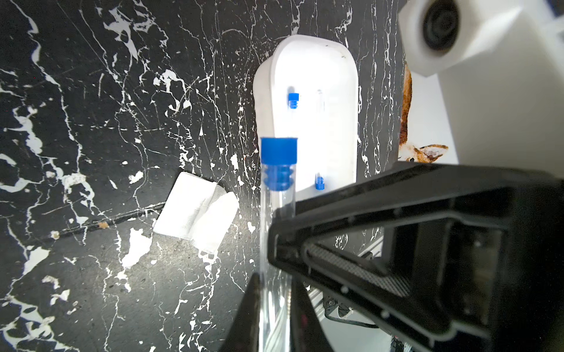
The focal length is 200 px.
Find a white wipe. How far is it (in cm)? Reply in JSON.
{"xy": [198, 211], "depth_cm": 24.0}
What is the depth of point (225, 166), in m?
0.26
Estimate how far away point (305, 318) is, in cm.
6.6
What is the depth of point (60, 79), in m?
0.17
